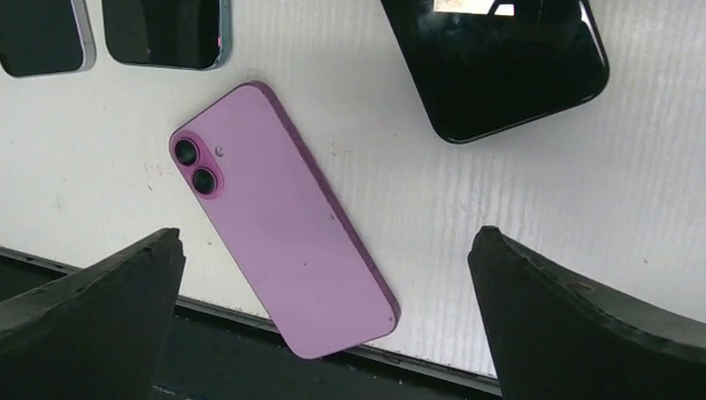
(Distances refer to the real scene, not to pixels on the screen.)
Between the point at (570, 193) and the point at (488, 21), the distance is 3.1in.
Seen from the camera, of the point at (674, 28) and the point at (570, 193) the further one is the point at (570, 193).
Comparing the point at (562, 153) and the point at (301, 184), the more distant object is the point at (301, 184).
The distance from the camera to the point at (214, 335) is 12.3in.
The estimated depth of the point at (254, 351) from the camera is 12.0in.
From the lens, the point at (488, 21) is about 7.7in away.
Measured point to point, the point at (301, 184) and the point at (254, 351) are 4.8in apart.
